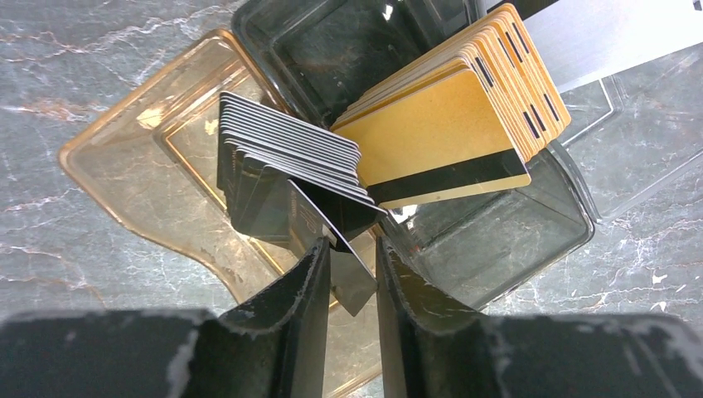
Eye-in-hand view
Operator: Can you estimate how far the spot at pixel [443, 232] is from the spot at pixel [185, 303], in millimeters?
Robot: Approximately 168 millimeters.
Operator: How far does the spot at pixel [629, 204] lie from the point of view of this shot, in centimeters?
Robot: Approximately 23.3 centimeters.
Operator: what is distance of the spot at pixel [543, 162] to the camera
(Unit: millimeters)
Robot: Approximately 215 millimeters.
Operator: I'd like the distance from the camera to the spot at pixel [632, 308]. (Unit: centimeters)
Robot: Approximately 26.0 centimeters.
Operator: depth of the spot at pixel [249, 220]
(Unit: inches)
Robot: Approximately 6.3 inches.
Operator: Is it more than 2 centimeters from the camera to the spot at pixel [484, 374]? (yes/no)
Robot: Yes.
